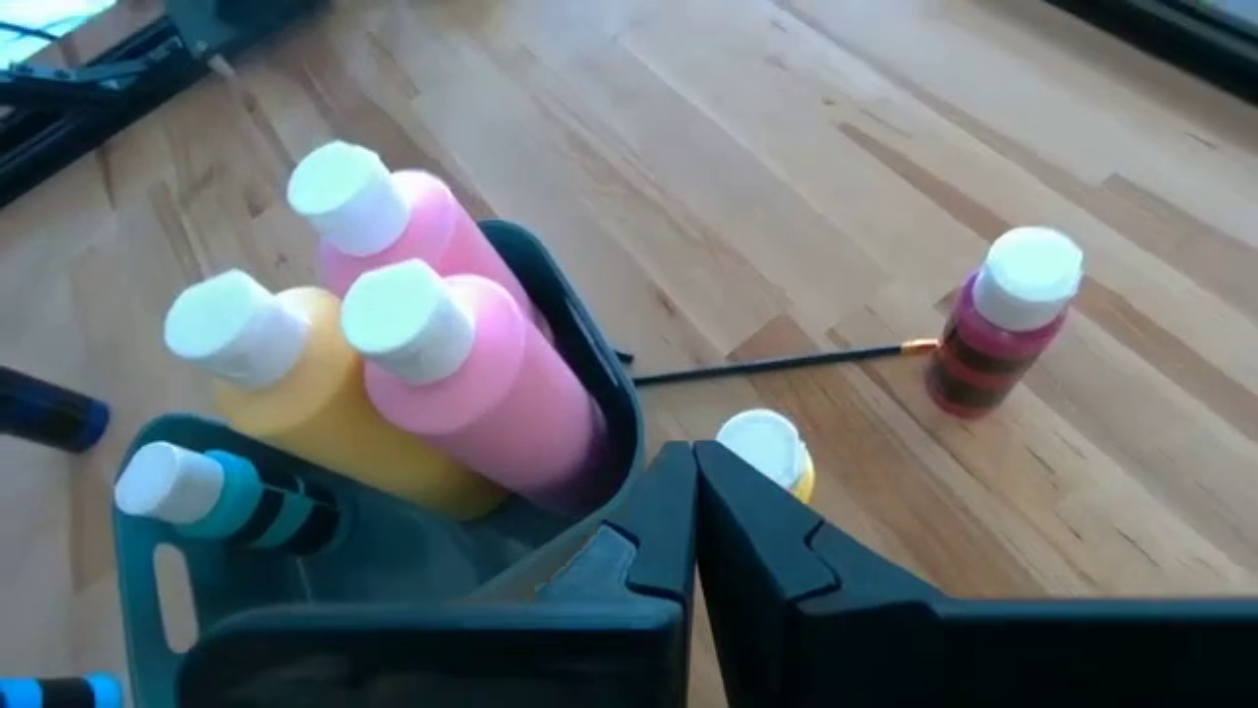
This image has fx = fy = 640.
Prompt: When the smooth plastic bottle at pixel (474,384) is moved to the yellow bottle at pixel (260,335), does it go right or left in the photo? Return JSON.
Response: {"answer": "left"}

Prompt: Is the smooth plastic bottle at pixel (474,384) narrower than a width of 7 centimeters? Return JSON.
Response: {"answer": true}

